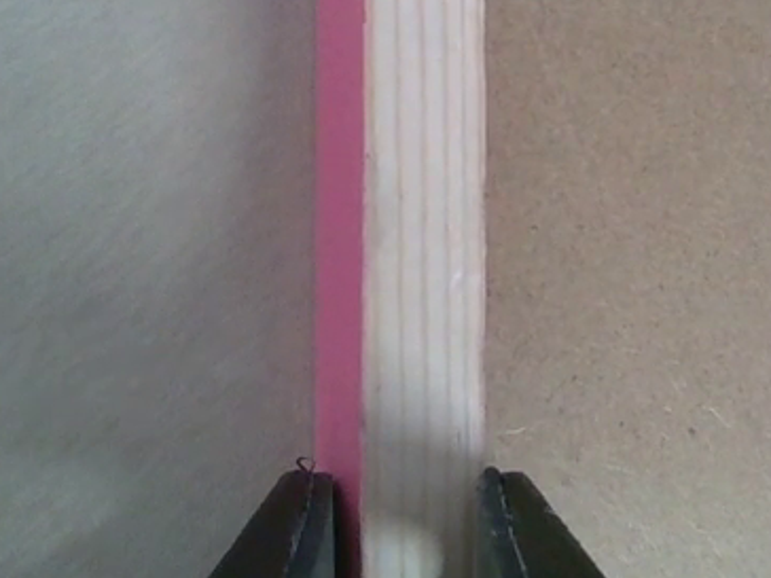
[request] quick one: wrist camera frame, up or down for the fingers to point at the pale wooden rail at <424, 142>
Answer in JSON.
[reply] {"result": "up"}
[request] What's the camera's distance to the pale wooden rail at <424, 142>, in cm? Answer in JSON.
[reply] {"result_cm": 8.5}
